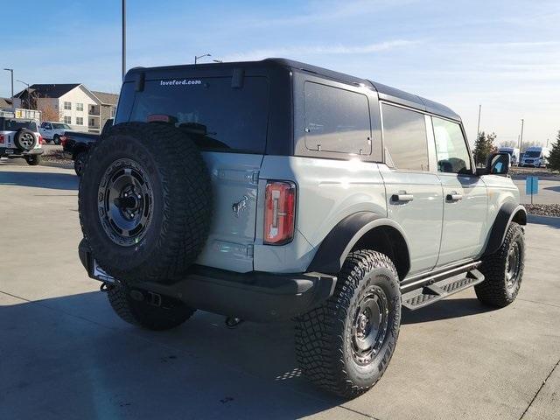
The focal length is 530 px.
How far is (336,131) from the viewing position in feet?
11.2

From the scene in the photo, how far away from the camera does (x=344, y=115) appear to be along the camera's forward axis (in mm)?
3525

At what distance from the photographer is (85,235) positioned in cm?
334

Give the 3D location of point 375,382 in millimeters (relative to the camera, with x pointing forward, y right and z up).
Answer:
(3508, 636, -1147)

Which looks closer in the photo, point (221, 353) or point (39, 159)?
point (221, 353)

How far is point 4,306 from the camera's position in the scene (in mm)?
4738

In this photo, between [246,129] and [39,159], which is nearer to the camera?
[246,129]

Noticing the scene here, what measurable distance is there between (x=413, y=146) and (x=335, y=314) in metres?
1.78

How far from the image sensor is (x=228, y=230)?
122 inches

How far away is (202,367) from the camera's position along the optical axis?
12.3ft

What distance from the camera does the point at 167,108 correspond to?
3.70 meters

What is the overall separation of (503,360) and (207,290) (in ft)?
8.14

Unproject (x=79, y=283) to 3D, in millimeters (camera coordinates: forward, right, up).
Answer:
(5617, -2134, -776)

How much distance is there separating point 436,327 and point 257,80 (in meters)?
2.96

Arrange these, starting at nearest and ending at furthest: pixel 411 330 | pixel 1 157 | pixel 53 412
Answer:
pixel 53 412 → pixel 411 330 → pixel 1 157

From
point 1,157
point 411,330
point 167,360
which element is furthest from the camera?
point 1,157

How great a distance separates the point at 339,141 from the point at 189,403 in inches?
74.5

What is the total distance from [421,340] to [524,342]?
2.92ft

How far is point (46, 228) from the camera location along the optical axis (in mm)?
8633

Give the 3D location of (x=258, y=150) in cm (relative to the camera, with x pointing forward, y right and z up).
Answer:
(310, -13, 35)

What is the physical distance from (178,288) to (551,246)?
27.3ft

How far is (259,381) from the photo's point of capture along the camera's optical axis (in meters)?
3.58

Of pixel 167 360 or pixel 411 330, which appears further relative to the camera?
pixel 411 330
